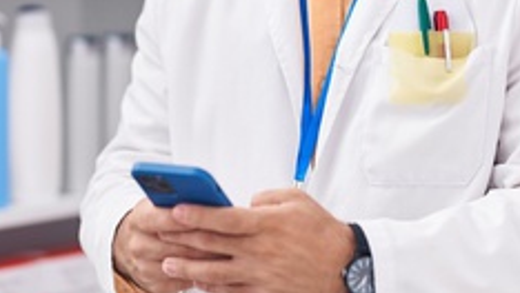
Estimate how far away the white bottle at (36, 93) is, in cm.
337.1
